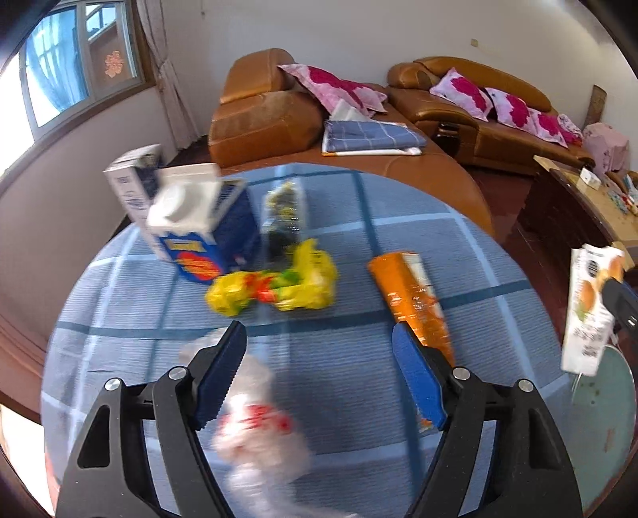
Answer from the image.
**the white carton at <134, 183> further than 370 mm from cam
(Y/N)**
N

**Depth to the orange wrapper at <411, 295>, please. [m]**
roughly 0.175 m

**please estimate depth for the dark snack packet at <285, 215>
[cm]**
roughly 25.3 cm

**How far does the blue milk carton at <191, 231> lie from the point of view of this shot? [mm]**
roughly 168 mm

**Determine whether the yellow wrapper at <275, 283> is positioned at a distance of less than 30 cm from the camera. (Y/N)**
Y

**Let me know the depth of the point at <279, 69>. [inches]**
roughly 35.2 in

